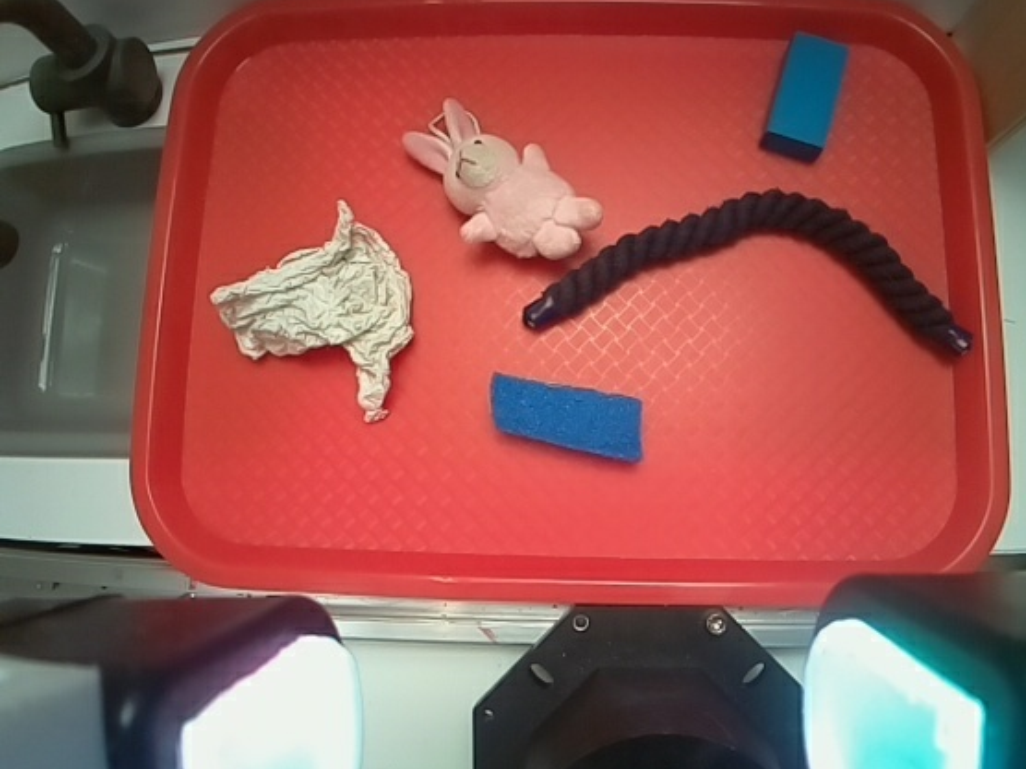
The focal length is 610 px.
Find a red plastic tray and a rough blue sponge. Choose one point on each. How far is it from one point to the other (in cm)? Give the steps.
Red plastic tray: pixel (556, 537), depth ≈ 27.8 cm
Rough blue sponge: pixel (567, 417), depth ≈ 27.0 cm
Offset across the image ≈ 5.5 cm
Depth offset = 27.8 − 27.0 = 0.8 cm
Distance = √(offset across the image² + depth offset²) = √(5.5² + 0.8²) = 5.6 cm
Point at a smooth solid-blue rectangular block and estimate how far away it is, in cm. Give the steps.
Pixel: (805, 94)
Edge pixels: (776, 90), (837, 106)
Apparent span = √((837 − 776)² + (106 − 90)²) = 63 px
Physical span ≈ 3.1 cm
Depth = focal length × physical span / apparent span = 610 × 3.1 / 63 = 30.0 cm
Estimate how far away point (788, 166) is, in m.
0.30
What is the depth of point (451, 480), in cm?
28.1
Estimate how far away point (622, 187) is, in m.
0.30
